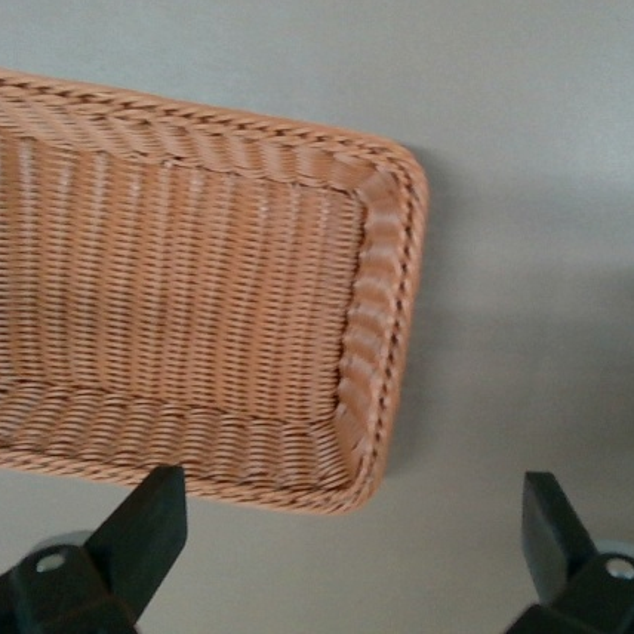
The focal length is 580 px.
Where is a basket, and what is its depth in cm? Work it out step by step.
Pixel: (157, 279)
Opposite edges: (119, 482), (175, 101)
Apparent size = √((175 - 119)² + (482 - 101)²) = 385 px
True size ≈ 24.4 cm
Depth = focal length · true size / apparent size = 580 · 24.4 / 385 = 36.8 cm
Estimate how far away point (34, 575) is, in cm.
10.0
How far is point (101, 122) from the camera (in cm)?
34.1
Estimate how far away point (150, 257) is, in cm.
39.8
